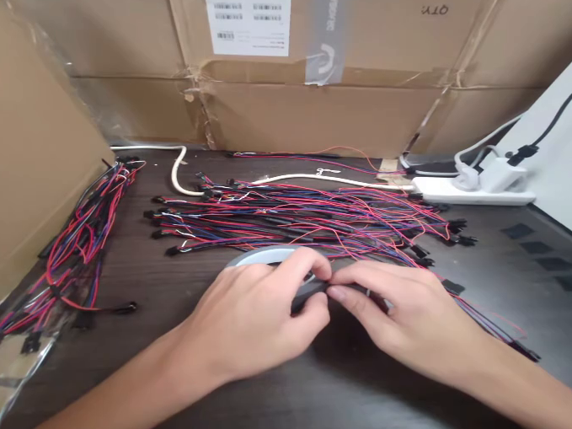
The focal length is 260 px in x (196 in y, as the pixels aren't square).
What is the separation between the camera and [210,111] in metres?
0.406

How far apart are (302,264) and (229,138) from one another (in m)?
0.374

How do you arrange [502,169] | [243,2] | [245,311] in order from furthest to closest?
[502,169], [243,2], [245,311]

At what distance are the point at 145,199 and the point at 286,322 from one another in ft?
1.046

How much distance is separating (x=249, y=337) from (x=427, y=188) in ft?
1.138

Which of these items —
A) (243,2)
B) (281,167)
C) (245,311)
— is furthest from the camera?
(281,167)

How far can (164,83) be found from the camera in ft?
1.174

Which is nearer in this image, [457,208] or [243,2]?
[243,2]

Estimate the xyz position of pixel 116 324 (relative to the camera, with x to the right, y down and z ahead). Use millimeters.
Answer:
(-159, 134, 270)

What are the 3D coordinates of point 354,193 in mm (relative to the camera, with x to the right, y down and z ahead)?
(101, -44, 391)

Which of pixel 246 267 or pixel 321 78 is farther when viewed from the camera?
pixel 321 78

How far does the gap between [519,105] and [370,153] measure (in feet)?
0.751

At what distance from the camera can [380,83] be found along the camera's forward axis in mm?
338

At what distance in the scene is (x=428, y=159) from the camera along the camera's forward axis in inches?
18.93

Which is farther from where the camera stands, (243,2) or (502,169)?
(502,169)

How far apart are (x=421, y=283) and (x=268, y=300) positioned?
0.329 feet

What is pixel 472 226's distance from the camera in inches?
14.55

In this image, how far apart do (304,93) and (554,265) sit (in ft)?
1.388

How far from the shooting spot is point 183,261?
319 mm

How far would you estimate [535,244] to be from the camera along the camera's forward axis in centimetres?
35.2

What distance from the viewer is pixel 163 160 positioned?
1.541ft

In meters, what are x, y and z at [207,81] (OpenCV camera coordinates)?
(-0.115, -0.258, 0.348)

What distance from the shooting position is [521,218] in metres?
0.387
